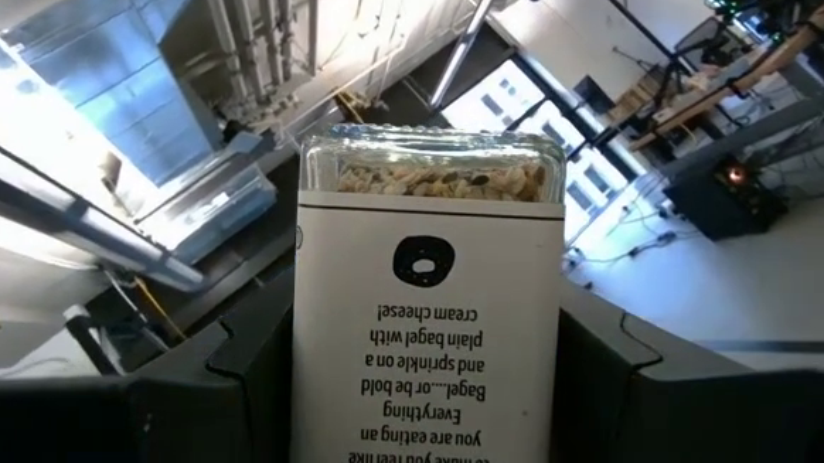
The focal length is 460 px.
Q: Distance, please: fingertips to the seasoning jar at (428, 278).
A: 3.9 cm
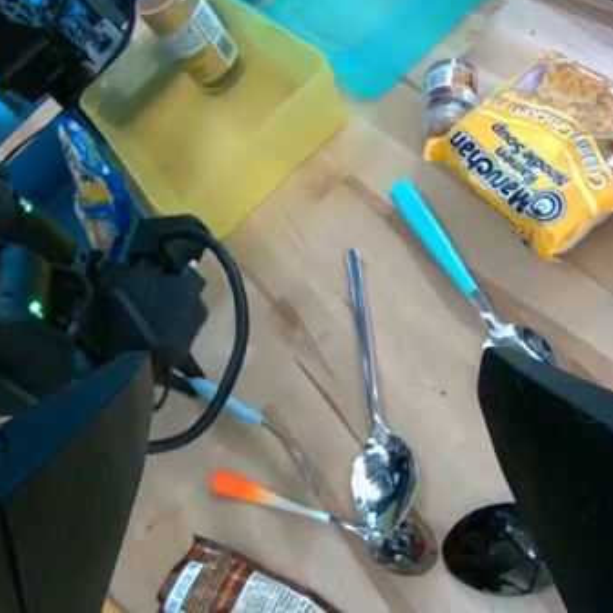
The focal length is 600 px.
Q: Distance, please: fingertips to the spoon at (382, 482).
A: 26.7 cm
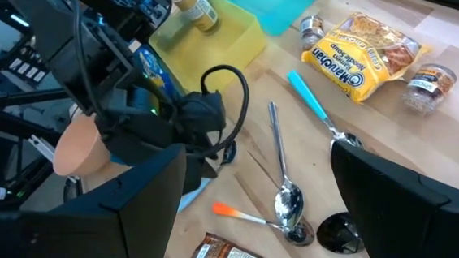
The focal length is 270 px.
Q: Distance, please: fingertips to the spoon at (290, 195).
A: 27.2 cm
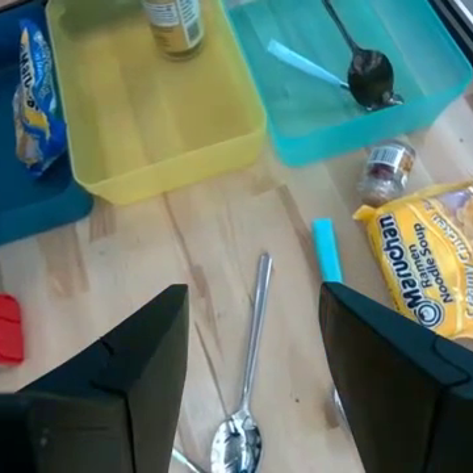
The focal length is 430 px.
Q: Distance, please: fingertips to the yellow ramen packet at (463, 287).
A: 29.2 cm
